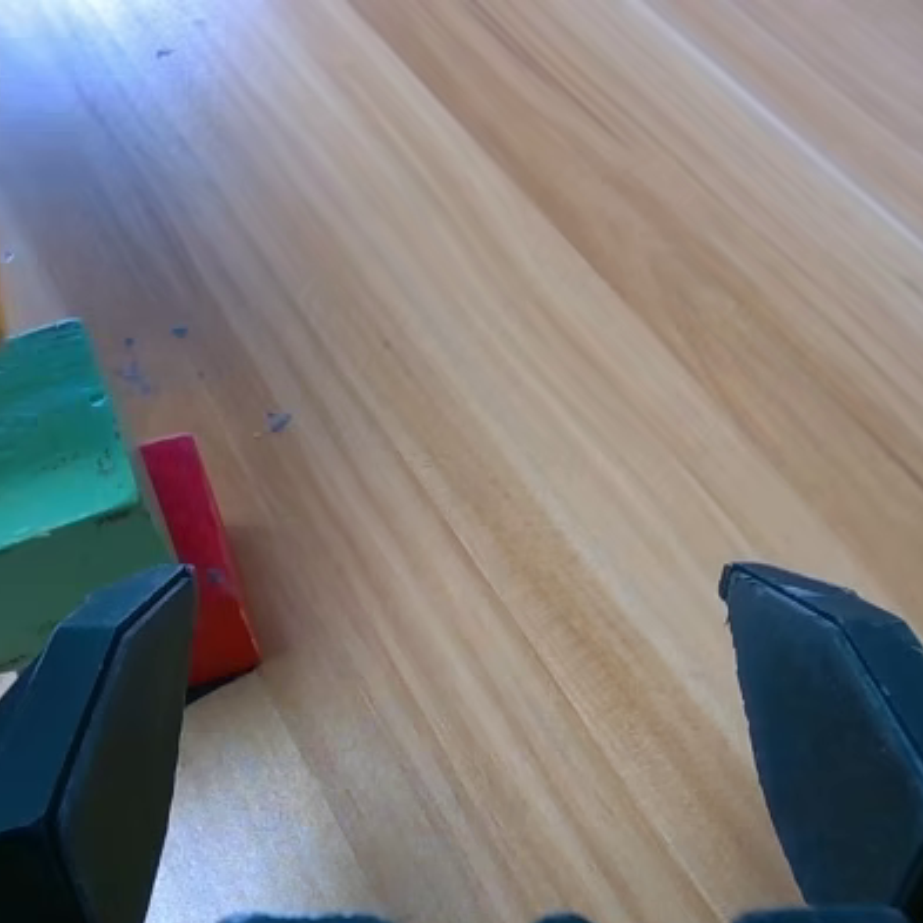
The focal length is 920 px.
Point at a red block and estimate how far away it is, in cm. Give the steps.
Location: (226, 651)
Endpoints: (174, 435), (227, 678)
Size in the image = √((227 − 174)² + (678 − 435)²) = 249 px
Physical size ≈ 5.6 cm
Distance from the camera = focal length × physical size / size in the image = 920 × 5.6 / 249 = 20.7 cm
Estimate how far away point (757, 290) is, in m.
0.265
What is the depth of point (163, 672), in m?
0.110
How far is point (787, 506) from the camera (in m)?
0.231
